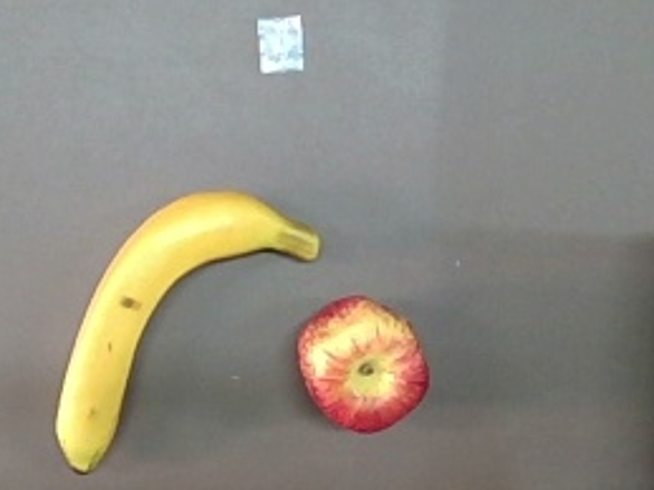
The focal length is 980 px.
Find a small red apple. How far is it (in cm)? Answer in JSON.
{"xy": [362, 357], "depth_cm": 51.7}
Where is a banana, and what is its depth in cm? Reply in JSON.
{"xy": [210, 226], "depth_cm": 53.0}
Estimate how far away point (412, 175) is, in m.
0.56
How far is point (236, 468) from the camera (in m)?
0.59
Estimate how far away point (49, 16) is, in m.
0.54
